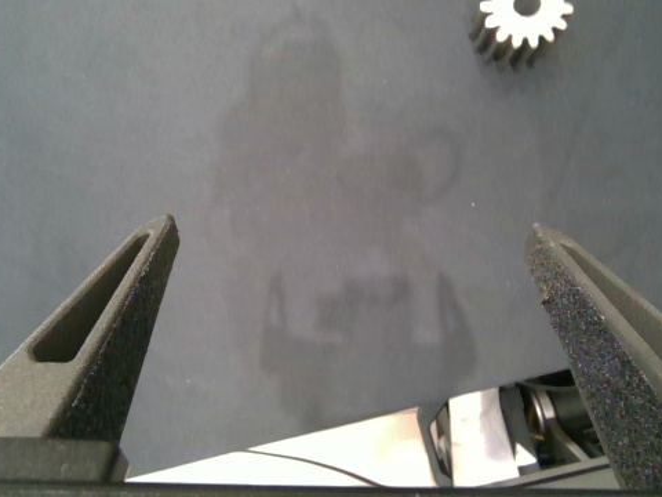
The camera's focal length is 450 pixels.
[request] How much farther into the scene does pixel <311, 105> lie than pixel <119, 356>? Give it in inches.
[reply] 8.4 inches.
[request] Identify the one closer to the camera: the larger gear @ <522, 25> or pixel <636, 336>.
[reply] Pixel <636, 336>.
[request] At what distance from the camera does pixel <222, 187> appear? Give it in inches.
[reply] 11.8 inches.
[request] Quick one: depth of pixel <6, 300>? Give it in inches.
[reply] 12.0 inches.
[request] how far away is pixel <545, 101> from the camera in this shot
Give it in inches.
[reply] 11.3 inches.
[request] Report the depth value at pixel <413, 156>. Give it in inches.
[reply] 11.5 inches.
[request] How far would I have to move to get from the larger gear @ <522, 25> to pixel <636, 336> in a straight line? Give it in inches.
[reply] 9.2 inches.
